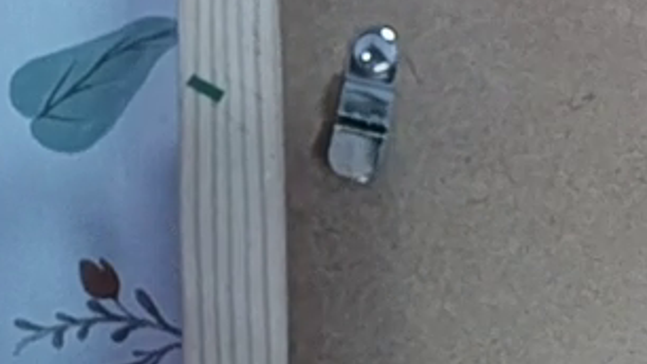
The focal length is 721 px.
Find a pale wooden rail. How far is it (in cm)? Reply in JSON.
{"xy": [235, 51], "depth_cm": 10.4}
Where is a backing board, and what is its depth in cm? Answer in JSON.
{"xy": [580, 265], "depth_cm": 11.0}
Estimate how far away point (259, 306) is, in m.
0.098
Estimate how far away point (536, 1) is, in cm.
11.7
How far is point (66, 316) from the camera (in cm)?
11.2
